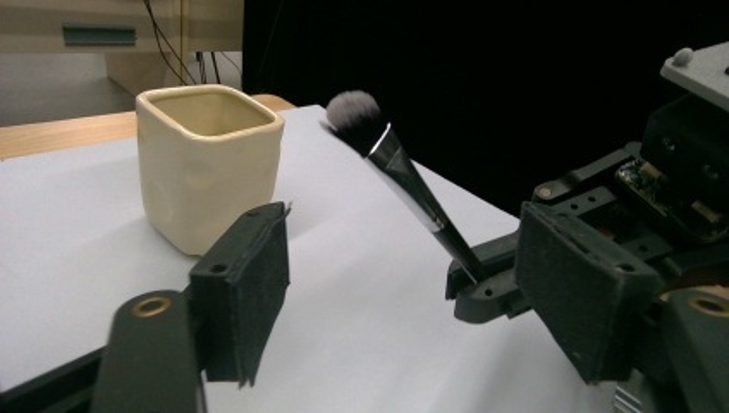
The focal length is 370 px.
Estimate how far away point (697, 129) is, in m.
0.147
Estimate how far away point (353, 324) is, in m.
0.279
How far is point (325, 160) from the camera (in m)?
0.471
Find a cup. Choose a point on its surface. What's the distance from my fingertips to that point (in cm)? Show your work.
Where the fingertips would meet: at (398, 227), depth ≈ 11.2 cm
Cup: at (186, 191), depth ≈ 24.5 cm
Forward = object depth - fingertip depth = 24.5 - 11.2 = 13.3 cm
Right of the fingertips ≈ -12.7 cm
Down from the fingertips ≈ -1.6 cm
Total distance = sqrt(forward^2 + right^2 + down^2) = sqrt(13.3^2 + (-12.7)^2 + (-1.6)^2) = 18.5 cm
